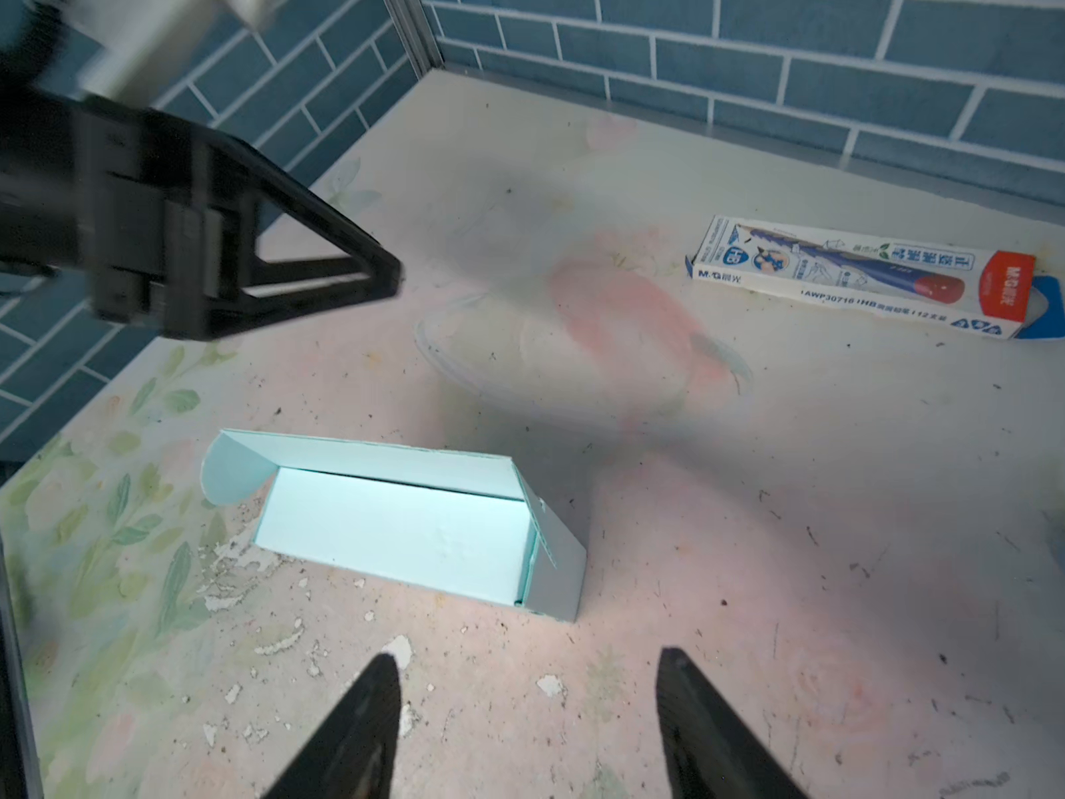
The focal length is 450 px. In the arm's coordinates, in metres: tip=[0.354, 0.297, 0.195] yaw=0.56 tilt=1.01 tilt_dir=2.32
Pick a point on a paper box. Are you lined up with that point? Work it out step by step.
Paper box: at (436, 520)
Where the gripper would land if lowered vertically: (612, 685)
Gap right in the picture ~ -0.060 m
Gap up in the picture ~ 0.061 m
Picture right, in the arm's axes = (cos(yaw), sin(yaw)) = (cos(0.56), sin(0.56)) = (0.847, 0.531)
Picture up, in the arm's axes = (-sin(yaw), cos(yaw)) = (-0.531, 0.847)
Move = gap right * picture right + gap up * picture up = -0.060 * (0.847, 0.531) + 0.061 * (-0.531, 0.847) = (-0.083, 0.020) m
New position = tip + move = (0.354, 0.297) + (-0.083, 0.020) = (0.271, 0.317) m
Distance to move = sqrt((-0.083)**2 + 0.020**2) = 0.085 m
Lined up (within 0.02 m)? 0.085 >= 0.02, so no
